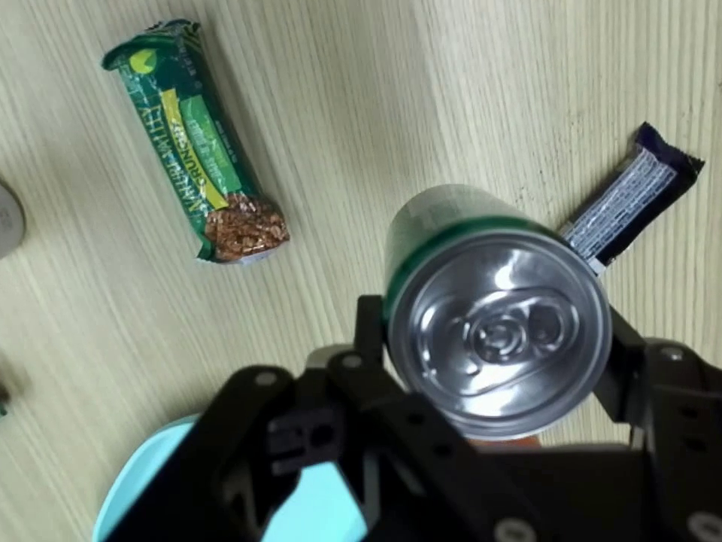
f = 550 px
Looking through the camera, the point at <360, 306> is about 6.1in away.
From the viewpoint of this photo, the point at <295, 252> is 13.4in away.
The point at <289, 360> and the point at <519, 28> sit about 9.6in from each other.
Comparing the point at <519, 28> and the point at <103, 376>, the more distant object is the point at <103, 376>.
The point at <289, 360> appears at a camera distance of 14.6in.
